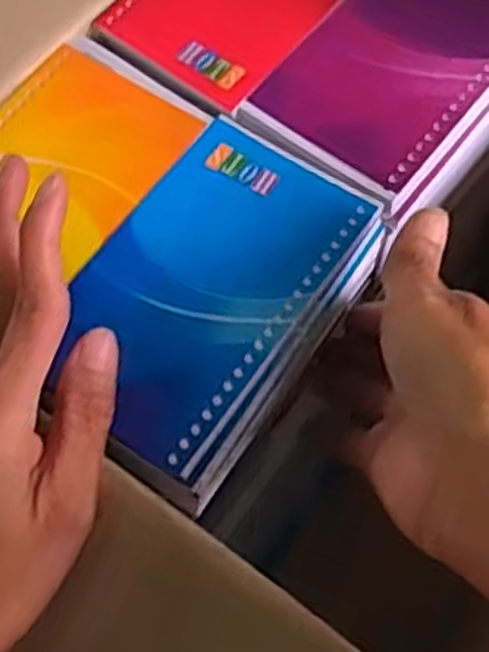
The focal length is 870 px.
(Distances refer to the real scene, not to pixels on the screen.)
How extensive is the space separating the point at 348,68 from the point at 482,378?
0.184 meters

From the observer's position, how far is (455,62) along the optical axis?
369 millimetres

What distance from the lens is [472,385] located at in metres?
0.242

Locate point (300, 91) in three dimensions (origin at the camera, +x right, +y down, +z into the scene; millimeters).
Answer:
(24, -102, 370)

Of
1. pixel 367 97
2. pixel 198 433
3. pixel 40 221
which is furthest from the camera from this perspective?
pixel 367 97

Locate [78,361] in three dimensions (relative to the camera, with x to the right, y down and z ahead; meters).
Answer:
(-0.056, 0.012, 0.295)

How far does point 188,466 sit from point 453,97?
0.620 feet

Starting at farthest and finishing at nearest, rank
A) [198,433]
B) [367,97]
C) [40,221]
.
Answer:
[367,97]
[198,433]
[40,221]

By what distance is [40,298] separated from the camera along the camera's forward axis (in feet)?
0.903

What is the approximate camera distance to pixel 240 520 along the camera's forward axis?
1.689ft

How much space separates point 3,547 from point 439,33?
0.275 meters

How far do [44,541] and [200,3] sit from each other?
0.806 feet

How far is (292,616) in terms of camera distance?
0.282 m

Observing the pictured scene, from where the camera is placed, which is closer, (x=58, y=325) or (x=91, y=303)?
(x=58, y=325)

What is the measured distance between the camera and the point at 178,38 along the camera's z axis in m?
0.384

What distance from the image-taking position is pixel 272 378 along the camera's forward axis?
0.325 metres

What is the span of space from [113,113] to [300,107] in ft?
0.269

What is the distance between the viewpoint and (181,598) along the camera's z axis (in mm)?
292

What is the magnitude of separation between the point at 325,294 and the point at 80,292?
0.311ft

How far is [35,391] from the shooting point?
0.916 feet

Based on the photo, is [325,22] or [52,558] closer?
[52,558]

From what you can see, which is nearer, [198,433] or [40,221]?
[40,221]

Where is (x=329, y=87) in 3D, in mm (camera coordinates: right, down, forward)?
(37, -104, 369)
